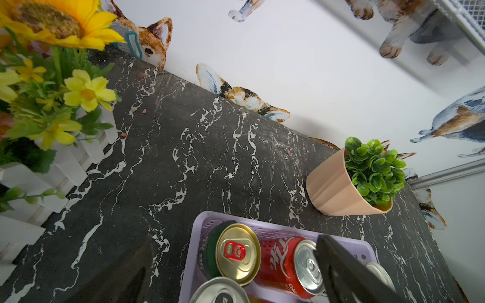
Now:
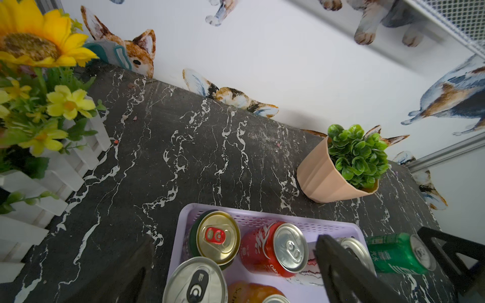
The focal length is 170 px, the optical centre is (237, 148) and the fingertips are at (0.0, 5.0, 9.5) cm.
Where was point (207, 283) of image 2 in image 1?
out of view
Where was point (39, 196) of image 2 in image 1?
[41, 194]
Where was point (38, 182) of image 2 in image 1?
[40, 177]
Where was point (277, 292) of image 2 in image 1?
out of view
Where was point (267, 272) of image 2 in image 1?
[282, 290]
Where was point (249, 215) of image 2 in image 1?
[263, 227]
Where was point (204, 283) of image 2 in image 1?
out of view
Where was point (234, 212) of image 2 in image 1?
[248, 223]
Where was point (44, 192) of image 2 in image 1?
[48, 190]
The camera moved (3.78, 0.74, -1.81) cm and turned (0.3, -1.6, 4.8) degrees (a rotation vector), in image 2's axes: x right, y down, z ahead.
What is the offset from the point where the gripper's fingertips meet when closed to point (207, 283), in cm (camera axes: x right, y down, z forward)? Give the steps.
In image 1: out of view, so can't triangulate
Depth ≈ 15.6 cm
Right of the camera ≈ -2.7 cm
Down from the camera ≈ 11.7 cm
Offset = (right, down, depth) − fingertips = (-2.7, 11.7, 15.6) − (0.0, 5.0, 9.5) = (-2.7, 6.7, 6.1) cm
Would the fingertips close on that exact spot? no
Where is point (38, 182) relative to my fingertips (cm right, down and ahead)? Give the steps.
In image 1: (40, 177)
Lens distortion: small
With the camera's turn undone = (40, 177) rotated by (-0.3, 1.6, -4.8) degrees = (54, 193)
Shift in x = 54 − 38 = 16 px
Pixels from centre = 54 − 237 = -183 px
Depth = (focal length × move right − pixels from centre × move ahead) / shift = (170 × 3.78 − (-183) × (-1.81)) / 16 = (642.6 − 331.23) / 16 = 311.37 / 16 = 19.5 cm
Right of the camera ≈ -23.0 cm
Down from the camera ≈ 3.7 cm
Offset = (right, down, depth) − fingertips = (-23.0, 3.7, 19.5) − (0.0, 5.0, 9.5) = (-23.0, -1.3, 10.0) cm
Would the fingertips close on that exact spot? no
